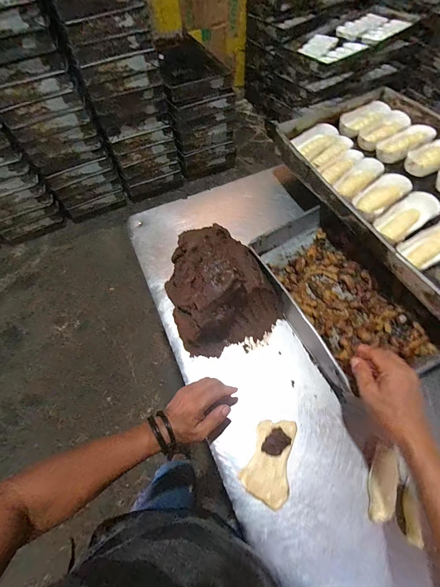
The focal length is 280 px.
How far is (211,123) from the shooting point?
1612mm

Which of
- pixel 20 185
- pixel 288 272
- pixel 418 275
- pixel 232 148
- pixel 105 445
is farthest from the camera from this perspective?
pixel 232 148

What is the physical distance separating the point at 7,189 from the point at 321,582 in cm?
193.5

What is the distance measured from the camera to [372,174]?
630 millimetres

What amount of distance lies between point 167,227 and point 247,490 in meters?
0.568

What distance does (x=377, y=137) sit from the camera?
71.8 cm

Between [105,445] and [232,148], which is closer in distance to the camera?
[105,445]

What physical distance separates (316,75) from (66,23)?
50.58 inches

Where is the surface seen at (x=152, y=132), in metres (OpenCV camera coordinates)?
(-0.368, -0.872, 1.515)

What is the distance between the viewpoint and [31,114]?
1.223 meters

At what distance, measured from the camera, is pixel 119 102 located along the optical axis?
1.328 metres

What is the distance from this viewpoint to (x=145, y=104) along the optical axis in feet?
4.533

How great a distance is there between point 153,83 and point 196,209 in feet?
3.341

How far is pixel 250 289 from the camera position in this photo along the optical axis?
54.8cm

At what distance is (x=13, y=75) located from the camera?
109.1 cm

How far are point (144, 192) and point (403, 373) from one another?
5.830 ft

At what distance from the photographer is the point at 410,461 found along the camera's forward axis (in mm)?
322

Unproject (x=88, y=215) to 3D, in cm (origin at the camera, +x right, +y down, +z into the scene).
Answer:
(-85.8, -50.9, 183.0)

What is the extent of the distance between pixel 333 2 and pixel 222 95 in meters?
1.154

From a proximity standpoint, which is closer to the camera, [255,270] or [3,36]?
[255,270]

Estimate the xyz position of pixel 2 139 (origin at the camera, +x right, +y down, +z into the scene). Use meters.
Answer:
(-0.991, -0.701, 1.278)

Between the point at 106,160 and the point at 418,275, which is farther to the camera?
the point at 106,160

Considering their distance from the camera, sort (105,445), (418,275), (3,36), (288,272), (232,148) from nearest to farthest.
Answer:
(105,445), (418,275), (288,272), (3,36), (232,148)
